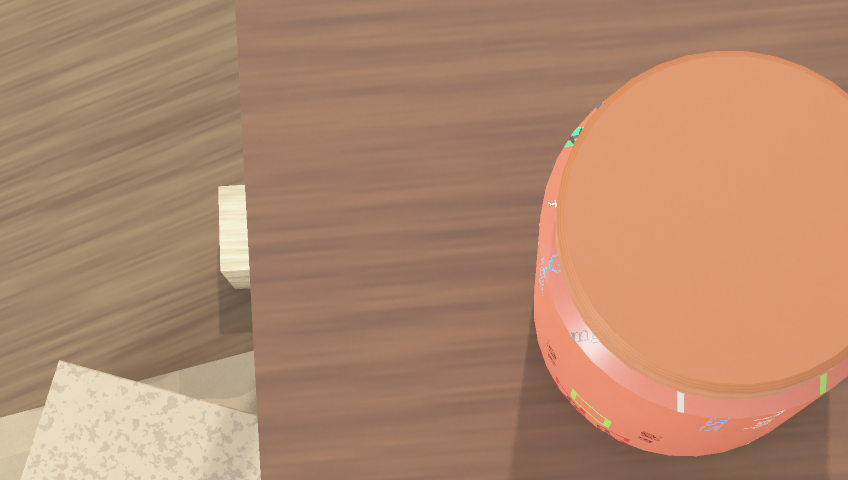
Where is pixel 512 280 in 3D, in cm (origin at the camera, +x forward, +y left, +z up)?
(52.2, -2.7, -1.2)

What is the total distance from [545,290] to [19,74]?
646 mm

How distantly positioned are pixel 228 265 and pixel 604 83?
16.60 inches

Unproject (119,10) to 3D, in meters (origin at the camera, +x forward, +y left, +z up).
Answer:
(1.008, 0.180, 0.135)

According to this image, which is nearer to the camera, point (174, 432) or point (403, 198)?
point (403, 198)

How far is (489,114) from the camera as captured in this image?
53.3cm

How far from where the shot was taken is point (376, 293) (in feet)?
1.715

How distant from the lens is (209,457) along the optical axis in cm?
87.8

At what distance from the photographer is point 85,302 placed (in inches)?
38.22

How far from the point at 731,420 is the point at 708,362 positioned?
0.028 metres

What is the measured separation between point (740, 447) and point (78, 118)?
58.5cm

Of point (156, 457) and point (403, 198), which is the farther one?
point (156, 457)

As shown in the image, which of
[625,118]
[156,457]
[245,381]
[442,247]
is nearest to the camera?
[625,118]

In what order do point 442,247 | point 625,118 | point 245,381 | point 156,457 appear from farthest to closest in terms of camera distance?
point 245,381, point 156,457, point 442,247, point 625,118

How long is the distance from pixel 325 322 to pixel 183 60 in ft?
1.664

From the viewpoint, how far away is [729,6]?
537 millimetres

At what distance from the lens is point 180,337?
0.964 metres

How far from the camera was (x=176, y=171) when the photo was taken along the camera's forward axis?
3.231 ft

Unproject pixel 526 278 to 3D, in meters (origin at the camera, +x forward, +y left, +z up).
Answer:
(0.522, -0.031, -0.012)

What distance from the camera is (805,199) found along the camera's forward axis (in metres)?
0.396

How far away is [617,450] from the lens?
509 mm

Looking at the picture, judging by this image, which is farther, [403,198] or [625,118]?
[403,198]

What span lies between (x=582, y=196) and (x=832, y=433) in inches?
6.03
